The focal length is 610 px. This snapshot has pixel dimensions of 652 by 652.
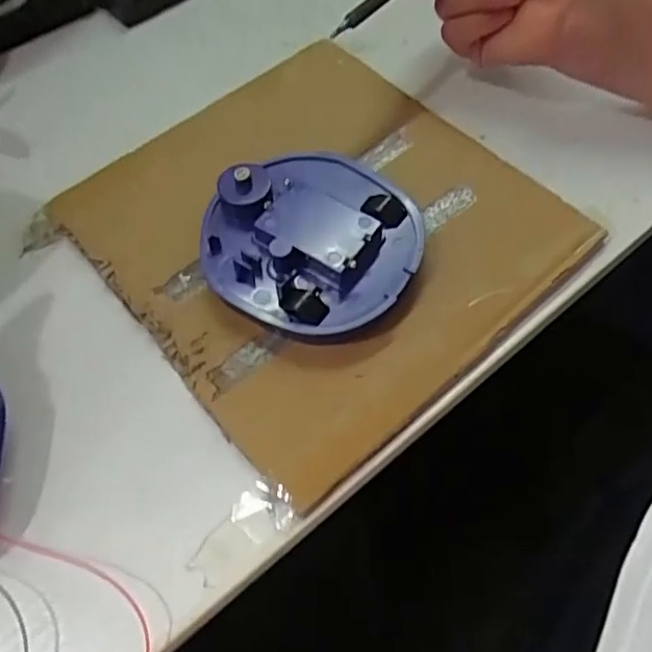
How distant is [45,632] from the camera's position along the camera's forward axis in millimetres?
242

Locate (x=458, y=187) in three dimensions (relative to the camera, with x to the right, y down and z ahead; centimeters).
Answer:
(7.4, -7.7, 34.2)

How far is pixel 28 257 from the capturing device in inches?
13.21

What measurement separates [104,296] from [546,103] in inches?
11.40

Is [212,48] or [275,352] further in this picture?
[212,48]

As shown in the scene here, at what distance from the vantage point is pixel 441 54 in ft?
1.267

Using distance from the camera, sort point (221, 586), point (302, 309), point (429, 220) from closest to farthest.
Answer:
point (221, 586) < point (302, 309) < point (429, 220)

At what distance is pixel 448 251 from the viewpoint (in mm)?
320

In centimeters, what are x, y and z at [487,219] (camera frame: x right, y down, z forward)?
(8.9, -5.9, 33.8)

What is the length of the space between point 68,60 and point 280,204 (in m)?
0.223

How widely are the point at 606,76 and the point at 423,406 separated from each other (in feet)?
0.708

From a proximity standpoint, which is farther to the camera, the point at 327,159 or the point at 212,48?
the point at 212,48

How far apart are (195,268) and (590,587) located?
0.477m

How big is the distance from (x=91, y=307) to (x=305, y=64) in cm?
19.7

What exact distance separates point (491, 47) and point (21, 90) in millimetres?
301

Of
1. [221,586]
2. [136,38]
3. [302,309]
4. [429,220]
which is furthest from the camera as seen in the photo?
[136,38]

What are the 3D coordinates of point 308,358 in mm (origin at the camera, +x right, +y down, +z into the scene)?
(-8, 15, 289)

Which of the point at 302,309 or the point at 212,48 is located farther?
the point at 212,48

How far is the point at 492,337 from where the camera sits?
301 millimetres

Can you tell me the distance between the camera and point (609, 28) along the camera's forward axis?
0.330 m

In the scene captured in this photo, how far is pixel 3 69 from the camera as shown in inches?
16.30

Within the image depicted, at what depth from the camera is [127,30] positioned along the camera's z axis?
42.8 centimetres

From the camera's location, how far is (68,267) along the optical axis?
1.084ft
